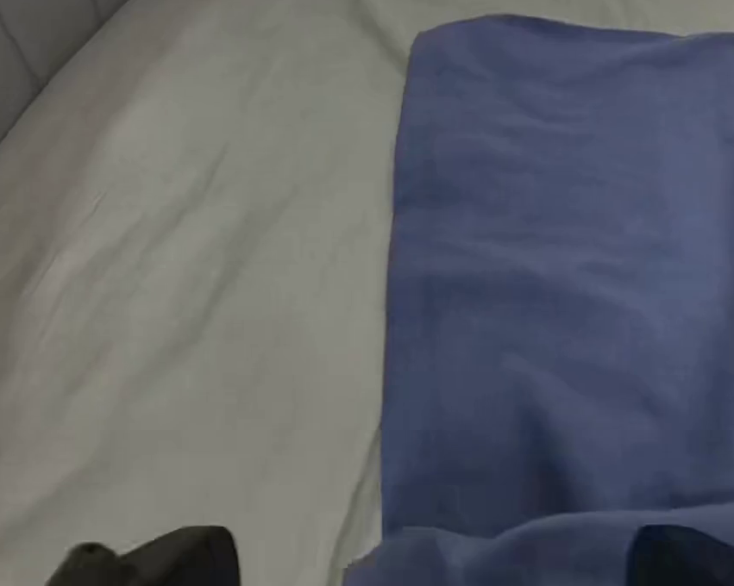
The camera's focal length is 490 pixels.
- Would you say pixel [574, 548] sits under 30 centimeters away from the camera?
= Yes
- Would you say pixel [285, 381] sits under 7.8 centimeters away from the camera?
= No
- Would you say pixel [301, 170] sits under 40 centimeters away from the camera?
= Yes
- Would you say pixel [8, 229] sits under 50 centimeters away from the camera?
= Yes
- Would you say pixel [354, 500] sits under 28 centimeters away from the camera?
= Yes
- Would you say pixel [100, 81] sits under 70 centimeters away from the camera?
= Yes
